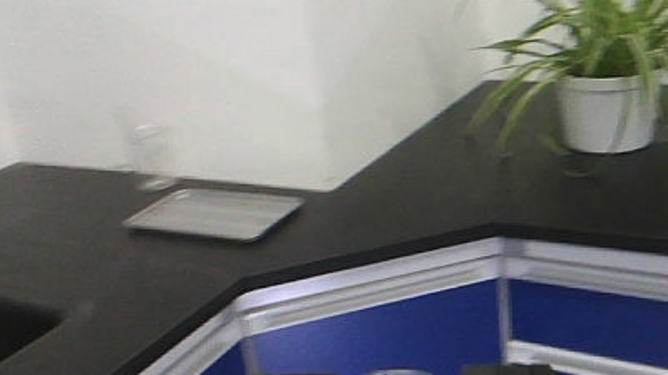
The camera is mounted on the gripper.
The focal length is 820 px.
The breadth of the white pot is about fourteen centimetres.
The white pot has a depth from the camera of one hundred twenty-eight centimetres.
